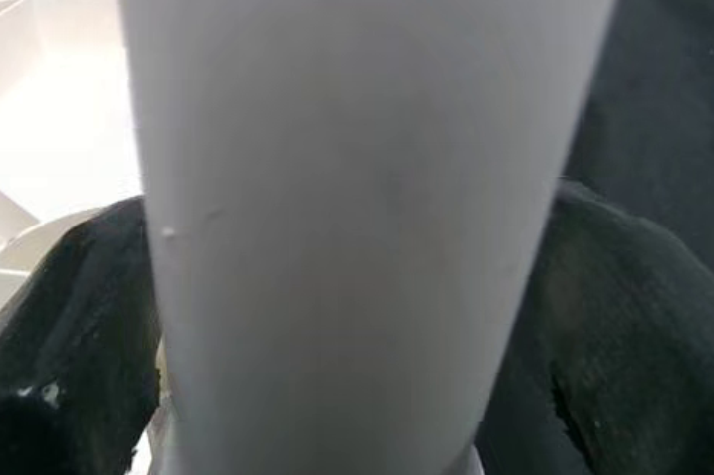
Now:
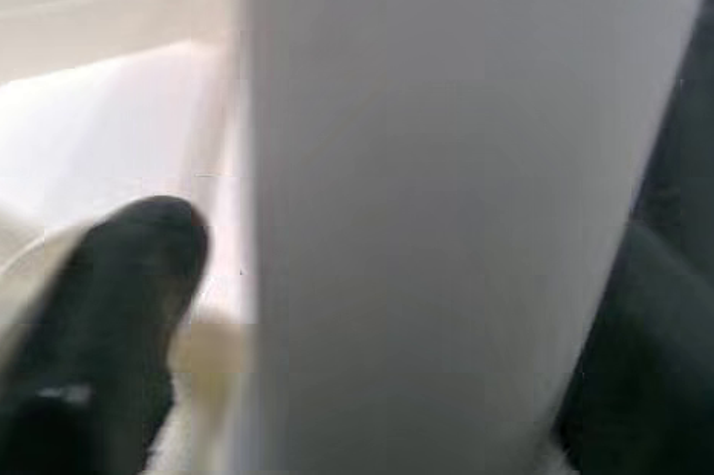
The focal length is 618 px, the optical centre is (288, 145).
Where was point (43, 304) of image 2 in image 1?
on the gripper
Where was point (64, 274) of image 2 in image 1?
on the gripper
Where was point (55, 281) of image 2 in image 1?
on the gripper
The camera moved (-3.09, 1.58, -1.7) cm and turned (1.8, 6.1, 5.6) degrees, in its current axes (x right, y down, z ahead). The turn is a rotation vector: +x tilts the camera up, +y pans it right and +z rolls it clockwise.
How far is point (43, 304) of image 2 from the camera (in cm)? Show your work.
Match in image 1: it moves with the camera, so can't triangulate
Depth: about 6.5 cm
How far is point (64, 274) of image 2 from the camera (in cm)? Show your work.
Match in image 1: it moves with the camera, so can't triangulate
Depth: about 7.0 cm
